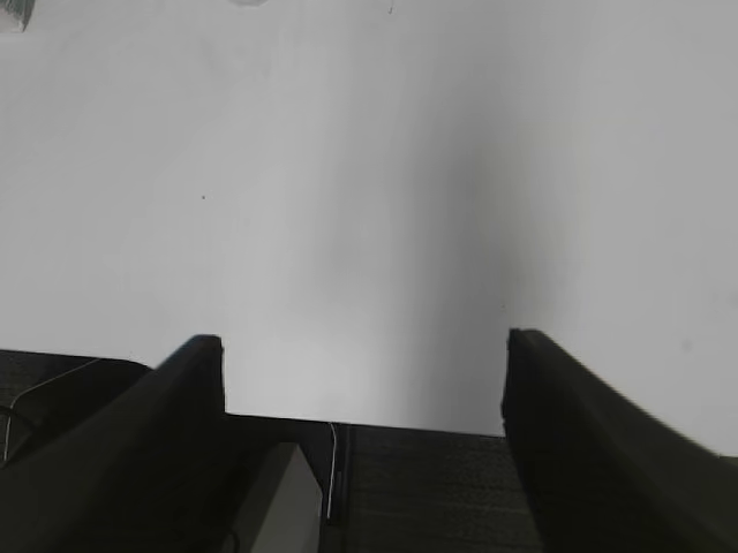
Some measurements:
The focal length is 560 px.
[request] how far away is the spot at pixel x=12, y=144 from the spot at pixel x=277, y=533
Answer in mm.
[reply] 577 mm
[request] Depth reading at the spot at pixel x=67, y=308, in mm?
[reply] 307 mm
[request] How far into the scene is the spot at pixel x=277, y=533, counting from the camera, in mm?
[reply] 710 mm
[request] What's the camera's distance to the spot at pixel x=298, y=396, in mm?
[reply] 306 mm
